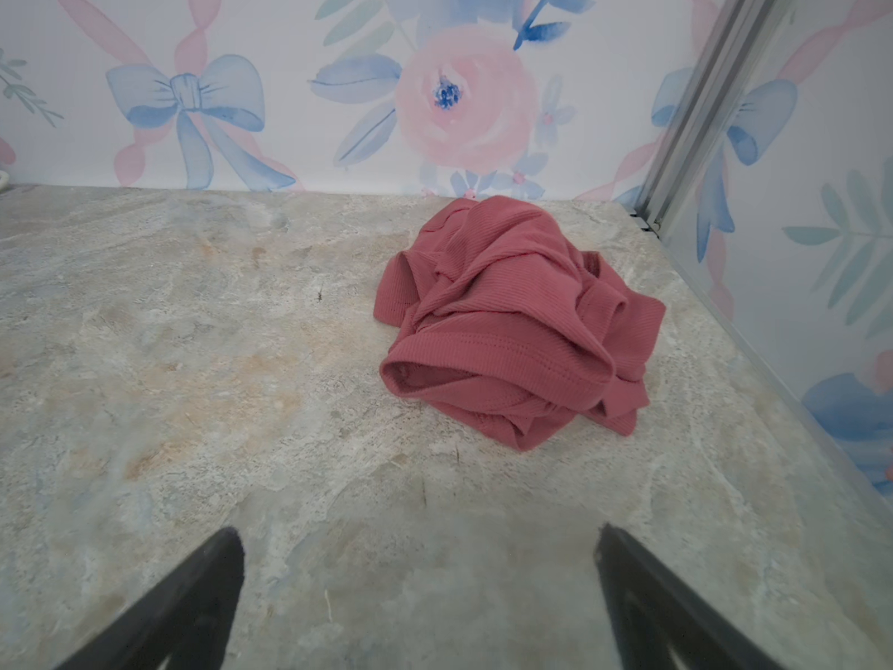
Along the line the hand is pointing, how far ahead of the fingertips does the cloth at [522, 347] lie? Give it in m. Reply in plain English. The approach depth from the fingertips to the cloth at [522, 347] is about 0.091 metres.
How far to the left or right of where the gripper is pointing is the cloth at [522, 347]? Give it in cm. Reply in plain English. The left-right offset of the cloth at [522, 347] with respect to the end effector is 4.8 centimetres right.
